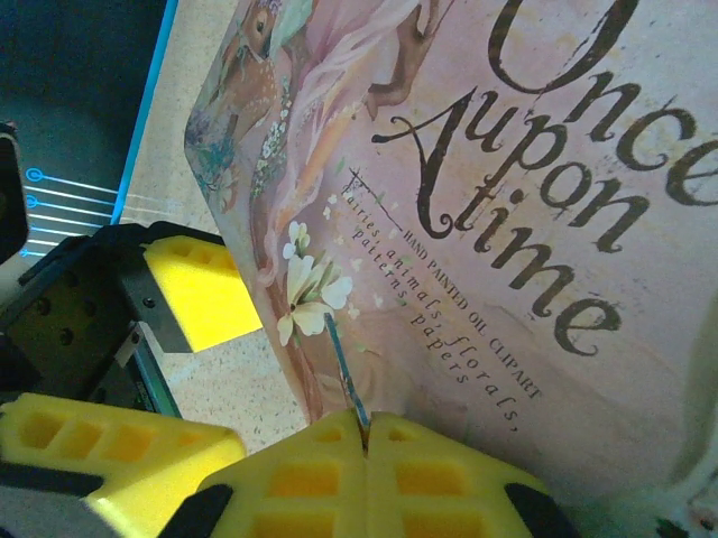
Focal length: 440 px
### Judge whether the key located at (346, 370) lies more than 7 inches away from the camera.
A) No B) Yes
A

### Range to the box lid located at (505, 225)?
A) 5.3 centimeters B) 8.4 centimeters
B

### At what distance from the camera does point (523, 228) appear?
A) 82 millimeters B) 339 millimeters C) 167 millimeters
A

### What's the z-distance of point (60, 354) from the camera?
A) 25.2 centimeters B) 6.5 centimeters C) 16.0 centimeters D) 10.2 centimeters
C

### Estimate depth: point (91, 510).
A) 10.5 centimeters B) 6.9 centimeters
A

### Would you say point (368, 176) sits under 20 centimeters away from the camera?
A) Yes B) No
A

